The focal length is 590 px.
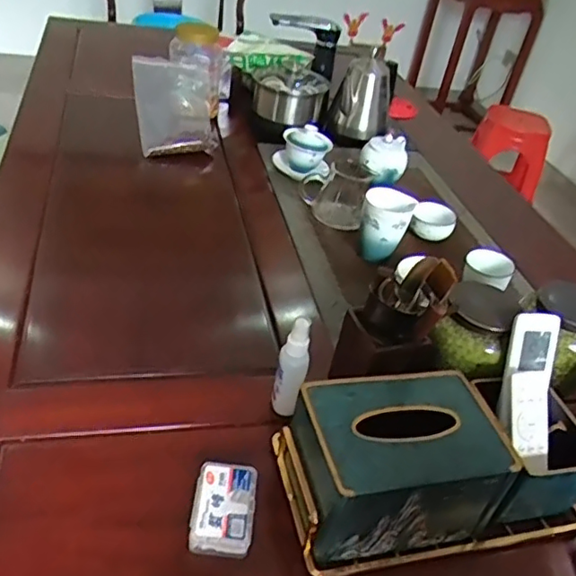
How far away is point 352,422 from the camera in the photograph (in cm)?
52.8

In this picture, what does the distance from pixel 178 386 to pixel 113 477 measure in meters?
0.133

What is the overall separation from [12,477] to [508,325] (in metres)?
0.520

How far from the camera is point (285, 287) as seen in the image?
1.384 m

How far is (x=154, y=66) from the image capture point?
1.171 m

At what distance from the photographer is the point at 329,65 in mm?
1318

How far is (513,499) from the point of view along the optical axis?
57.0cm

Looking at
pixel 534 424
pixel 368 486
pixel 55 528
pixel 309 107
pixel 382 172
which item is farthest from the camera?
pixel 309 107

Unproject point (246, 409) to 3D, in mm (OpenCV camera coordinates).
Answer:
(-47, 138, 676)

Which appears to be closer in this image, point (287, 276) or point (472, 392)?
point (472, 392)

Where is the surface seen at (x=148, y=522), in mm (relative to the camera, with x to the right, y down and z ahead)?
(-130, 219, 555)

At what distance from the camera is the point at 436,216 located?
3.585ft

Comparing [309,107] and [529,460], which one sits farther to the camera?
[309,107]

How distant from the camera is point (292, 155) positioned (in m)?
1.136

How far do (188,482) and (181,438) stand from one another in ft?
0.158

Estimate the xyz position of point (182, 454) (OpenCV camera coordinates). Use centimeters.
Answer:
(-10.6, 16.7, 59.8)

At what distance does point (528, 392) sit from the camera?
1.945 ft

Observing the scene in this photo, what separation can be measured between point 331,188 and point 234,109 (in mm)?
482

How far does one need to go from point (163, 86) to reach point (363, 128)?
45.4cm

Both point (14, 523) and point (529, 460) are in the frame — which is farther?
point (529, 460)

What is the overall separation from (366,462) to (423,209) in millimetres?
687

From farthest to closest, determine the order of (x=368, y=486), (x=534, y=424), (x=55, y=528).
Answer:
(x=534, y=424) > (x=55, y=528) > (x=368, y=486)

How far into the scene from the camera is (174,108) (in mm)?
1226
